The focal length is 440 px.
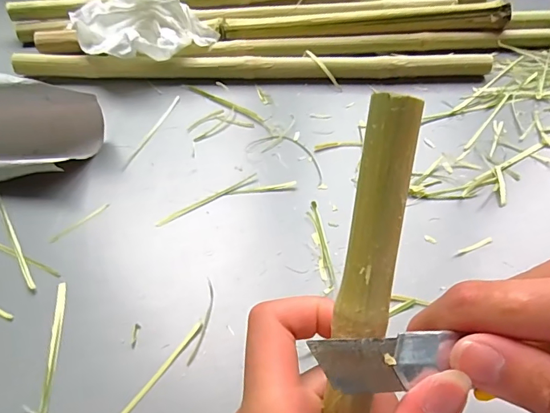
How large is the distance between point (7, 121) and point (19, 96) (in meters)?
0.027

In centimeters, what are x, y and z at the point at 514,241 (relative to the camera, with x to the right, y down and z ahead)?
(16.8, 2.4, 29.8)

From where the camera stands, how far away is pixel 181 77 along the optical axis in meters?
0.426

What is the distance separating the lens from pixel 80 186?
0.344 meters

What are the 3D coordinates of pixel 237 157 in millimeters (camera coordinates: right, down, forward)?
(-30, -40, 362)

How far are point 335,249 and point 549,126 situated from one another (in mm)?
234

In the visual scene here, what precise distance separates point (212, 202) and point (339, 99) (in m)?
0.165

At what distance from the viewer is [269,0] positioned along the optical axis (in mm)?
492

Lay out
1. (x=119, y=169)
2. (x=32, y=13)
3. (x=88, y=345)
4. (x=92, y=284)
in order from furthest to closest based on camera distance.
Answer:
(x=32, y=13) > (x=119, y=169) > (x=92, y=284) > (x=88, y=345)

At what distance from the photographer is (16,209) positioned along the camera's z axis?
0.330 meters

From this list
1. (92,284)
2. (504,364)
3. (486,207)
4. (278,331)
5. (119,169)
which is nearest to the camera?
(504,364)

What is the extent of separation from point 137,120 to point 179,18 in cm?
11.8

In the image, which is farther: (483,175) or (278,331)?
(483,175)

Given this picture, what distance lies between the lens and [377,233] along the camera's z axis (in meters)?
0.144

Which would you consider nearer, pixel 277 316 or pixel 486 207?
pixel 277 316

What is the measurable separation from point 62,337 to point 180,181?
13.7 centimetres

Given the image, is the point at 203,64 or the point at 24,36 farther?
the point at 24,36

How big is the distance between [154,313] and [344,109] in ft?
0.800

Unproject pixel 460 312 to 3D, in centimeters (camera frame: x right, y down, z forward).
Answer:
(6.6, 3.8, 15.3)

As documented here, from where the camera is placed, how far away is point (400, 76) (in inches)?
16.58

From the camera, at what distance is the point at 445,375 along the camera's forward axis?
13.9 centimetres

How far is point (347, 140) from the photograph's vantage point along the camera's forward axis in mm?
369

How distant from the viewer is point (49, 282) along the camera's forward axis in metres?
0.287
